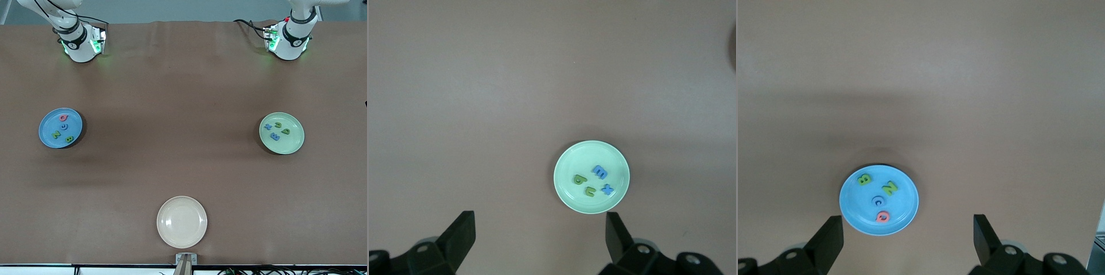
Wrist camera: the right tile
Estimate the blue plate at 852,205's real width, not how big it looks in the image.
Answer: About 19.9 centimeters.
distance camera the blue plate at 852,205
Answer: It's roughly 57.0 centimeters from the lens.
